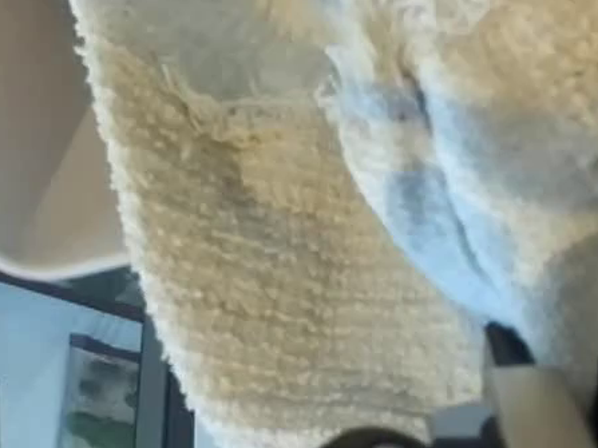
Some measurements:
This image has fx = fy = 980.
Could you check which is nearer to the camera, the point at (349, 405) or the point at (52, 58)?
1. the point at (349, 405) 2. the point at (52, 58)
1

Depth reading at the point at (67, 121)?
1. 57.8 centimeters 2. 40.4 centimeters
2

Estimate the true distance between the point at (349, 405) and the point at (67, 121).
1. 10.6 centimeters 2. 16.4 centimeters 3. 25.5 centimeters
3

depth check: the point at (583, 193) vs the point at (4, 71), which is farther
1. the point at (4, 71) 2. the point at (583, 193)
1

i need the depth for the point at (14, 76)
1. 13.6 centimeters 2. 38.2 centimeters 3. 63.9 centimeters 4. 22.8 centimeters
2

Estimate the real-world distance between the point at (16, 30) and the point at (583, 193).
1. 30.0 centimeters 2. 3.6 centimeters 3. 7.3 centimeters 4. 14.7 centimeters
1

